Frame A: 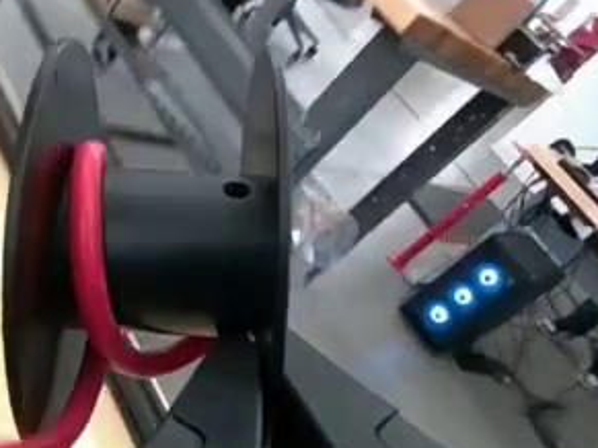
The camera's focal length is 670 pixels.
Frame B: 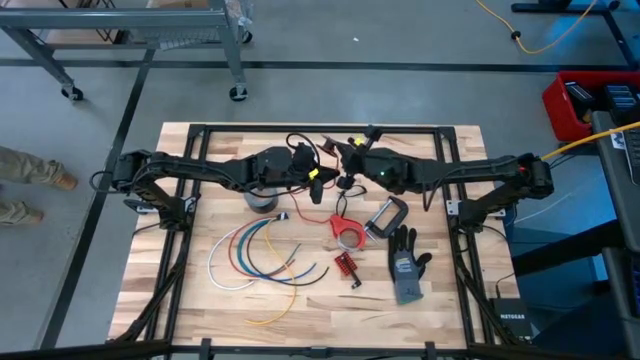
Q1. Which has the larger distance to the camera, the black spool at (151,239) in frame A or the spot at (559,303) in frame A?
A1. The spot at (559,303) in frame A

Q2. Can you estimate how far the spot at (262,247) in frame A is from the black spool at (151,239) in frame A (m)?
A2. 0.02 meters

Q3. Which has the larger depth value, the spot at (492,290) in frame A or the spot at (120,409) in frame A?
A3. The spot at (492,290) in frame A

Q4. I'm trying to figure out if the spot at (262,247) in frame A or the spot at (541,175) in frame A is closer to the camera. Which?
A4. The spot at (262,247) in frame A

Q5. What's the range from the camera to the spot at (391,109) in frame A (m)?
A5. 4.75 meters

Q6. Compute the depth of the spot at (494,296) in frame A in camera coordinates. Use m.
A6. 2.55 meters

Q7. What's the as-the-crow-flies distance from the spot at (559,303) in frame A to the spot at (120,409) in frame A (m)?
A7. 3.41 meters

